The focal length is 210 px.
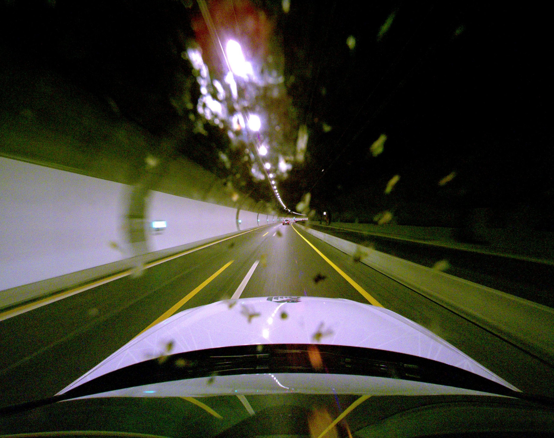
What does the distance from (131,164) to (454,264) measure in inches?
478

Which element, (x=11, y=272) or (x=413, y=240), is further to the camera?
(x=413, y=240)

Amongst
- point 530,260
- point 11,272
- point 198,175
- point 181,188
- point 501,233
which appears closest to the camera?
point 11,272

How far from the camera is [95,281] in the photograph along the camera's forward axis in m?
5.35

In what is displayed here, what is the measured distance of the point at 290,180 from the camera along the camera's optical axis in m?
35.9

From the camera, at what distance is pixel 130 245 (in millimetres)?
8826

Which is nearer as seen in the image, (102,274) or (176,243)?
(102,274)

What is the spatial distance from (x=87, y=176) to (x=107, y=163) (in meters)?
0.77

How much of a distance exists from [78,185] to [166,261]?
11.8 ft

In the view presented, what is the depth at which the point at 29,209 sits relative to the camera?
5.37m

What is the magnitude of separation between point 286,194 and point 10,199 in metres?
52.1

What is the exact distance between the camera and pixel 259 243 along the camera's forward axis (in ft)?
44.1

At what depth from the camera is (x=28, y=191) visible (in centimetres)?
533

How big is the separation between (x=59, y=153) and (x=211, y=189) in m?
11.1

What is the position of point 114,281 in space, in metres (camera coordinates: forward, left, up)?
(5.38, 4.30, -1.62)

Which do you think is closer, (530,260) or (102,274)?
(102,274)

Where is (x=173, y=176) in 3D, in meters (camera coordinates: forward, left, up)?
(11.22, 5.83, 2.20)

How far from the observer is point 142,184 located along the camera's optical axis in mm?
9343

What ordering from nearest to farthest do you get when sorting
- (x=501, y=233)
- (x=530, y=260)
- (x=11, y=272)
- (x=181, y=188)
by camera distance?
(x=11, y=272) → (x=530, y=260) → (x=501, y=233) → (x=181, y=188)

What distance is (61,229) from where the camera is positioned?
616cm

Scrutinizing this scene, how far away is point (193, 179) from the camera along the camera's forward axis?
43.9 feet

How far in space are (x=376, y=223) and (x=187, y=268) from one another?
69.1 feet

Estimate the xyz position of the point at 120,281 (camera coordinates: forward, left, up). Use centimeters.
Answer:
(542, 420, -164)
